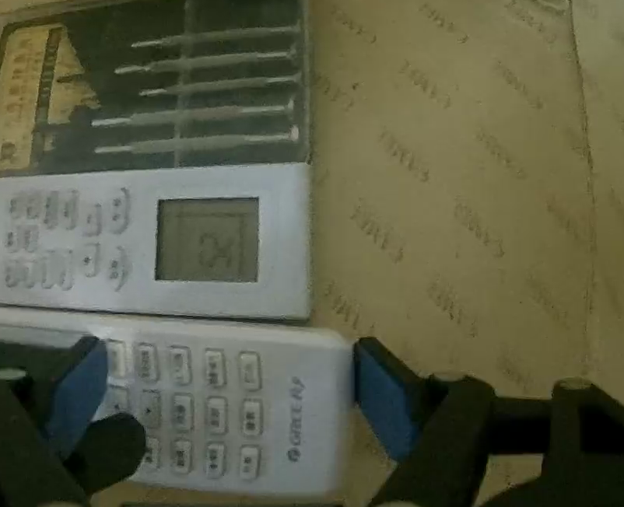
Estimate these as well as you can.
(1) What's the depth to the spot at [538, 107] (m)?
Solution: The depth at the spot at [538, 107] is 0.175 m.
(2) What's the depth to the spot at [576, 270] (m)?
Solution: The depth at the spot at [576, 270] is 0.171 m.
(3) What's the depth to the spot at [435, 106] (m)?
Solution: The depth at the spot at [435, 106] is 0.178 m.
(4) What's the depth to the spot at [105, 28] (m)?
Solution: The depth at the spot at [105, 28] is 0.186 m.
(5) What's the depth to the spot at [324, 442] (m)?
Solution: The depth at the spot at [324, 442] is 0.151 m.
